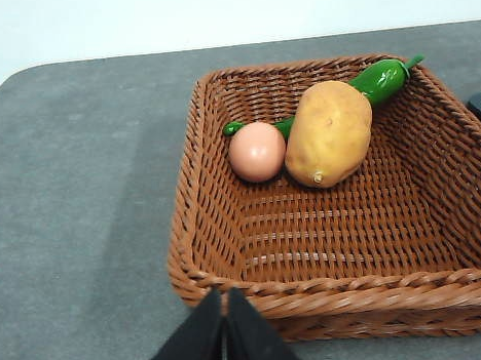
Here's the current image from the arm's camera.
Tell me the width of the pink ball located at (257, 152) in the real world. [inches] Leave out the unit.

1.6

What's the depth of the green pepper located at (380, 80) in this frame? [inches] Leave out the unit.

15.3

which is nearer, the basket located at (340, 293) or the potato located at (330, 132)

basket

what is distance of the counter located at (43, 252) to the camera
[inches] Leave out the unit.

13.1

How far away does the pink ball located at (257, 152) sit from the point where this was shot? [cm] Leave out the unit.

33.7

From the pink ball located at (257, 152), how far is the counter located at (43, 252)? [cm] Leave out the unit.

16.9

